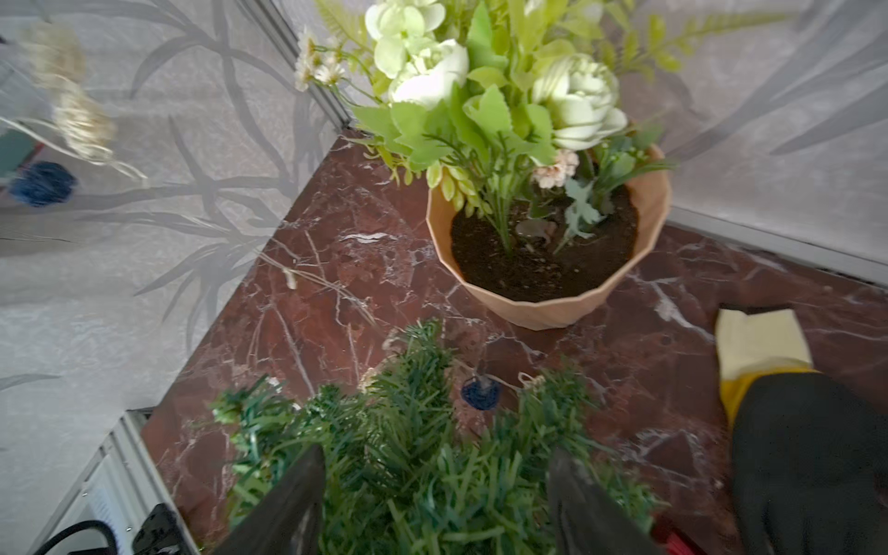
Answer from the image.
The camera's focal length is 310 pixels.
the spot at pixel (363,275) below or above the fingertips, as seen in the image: Above.
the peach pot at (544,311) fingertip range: 18.7 cm.
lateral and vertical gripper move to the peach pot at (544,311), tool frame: Right: 8.9 cm; down: 4.8 cm.
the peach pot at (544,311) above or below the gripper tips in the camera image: Above.
